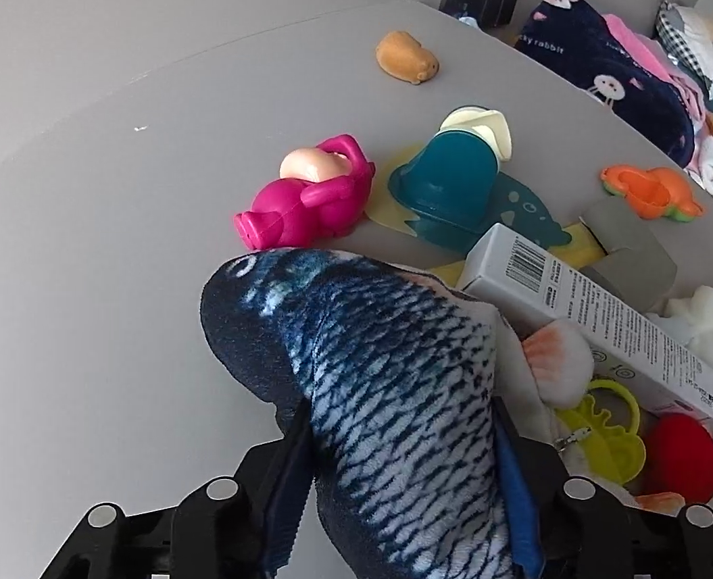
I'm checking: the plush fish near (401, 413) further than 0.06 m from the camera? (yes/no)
yes
